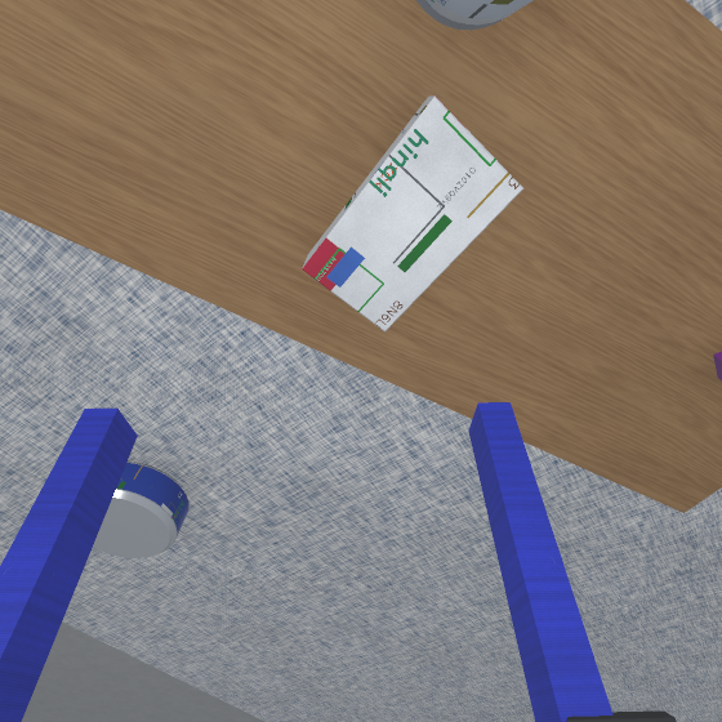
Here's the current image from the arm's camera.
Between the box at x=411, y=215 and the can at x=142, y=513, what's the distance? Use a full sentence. The direct distance between the box at x=411, y=215 and the can at x=142, y=513 works out to 291 mm.
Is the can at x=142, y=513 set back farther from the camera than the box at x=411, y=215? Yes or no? yes
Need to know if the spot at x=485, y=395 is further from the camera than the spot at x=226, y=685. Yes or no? no
